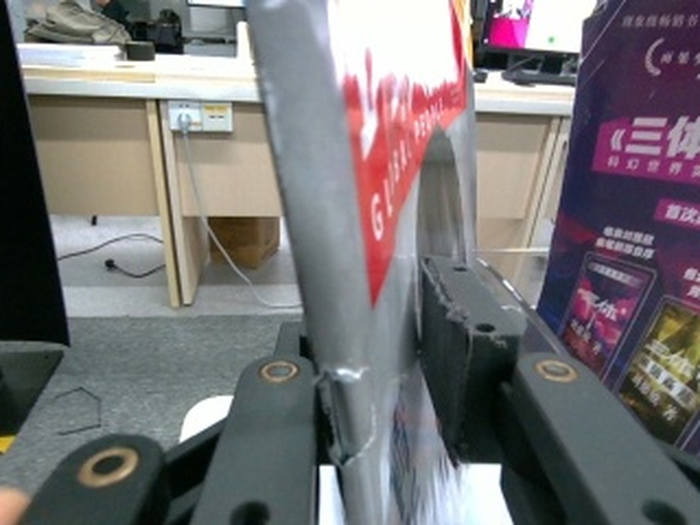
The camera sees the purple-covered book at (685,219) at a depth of 20.0 centimeters.
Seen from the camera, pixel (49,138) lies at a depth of 128.0 centimeters.
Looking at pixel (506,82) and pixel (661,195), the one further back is pixel (506,82).
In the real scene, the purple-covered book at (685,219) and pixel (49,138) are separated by 148.1 centimeters, point to point.
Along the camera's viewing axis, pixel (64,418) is 113.0 centimeters out.
